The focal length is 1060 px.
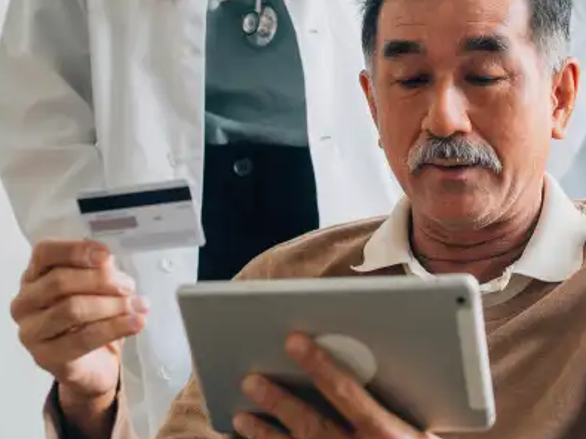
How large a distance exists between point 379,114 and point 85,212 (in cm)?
39

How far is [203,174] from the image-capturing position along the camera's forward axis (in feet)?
5.11

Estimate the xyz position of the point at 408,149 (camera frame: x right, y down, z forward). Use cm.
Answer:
(12, -7, 108)

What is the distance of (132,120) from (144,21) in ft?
0.48

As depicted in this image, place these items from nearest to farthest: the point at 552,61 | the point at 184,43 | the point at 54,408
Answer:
the point at 54,408
the point at 552,61
the point at 184,43

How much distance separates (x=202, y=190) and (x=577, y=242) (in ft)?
2.10

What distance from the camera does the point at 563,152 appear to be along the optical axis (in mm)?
1729

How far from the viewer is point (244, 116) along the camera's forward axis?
5.24ft

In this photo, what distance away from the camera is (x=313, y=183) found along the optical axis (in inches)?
61.4

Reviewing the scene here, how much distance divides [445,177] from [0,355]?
4.63 feet

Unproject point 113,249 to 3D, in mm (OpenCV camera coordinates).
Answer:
(-141, 24, 854)

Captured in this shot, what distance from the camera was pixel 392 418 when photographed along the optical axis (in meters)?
0.71

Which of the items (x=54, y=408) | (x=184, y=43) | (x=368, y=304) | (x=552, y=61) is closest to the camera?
(x=368, y=304)

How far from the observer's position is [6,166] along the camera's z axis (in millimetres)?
1593

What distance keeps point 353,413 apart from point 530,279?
40cm

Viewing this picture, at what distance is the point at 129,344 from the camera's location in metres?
1.62

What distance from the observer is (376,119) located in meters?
1.14

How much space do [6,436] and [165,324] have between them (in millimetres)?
824

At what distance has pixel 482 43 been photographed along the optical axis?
1049 millimetres

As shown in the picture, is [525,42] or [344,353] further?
[525,42]

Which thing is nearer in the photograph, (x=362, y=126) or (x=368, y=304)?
(x=368, y=304)

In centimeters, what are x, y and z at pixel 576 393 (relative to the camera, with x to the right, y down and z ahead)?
(26, 16, 97)

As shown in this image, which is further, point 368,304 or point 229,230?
point 229,230
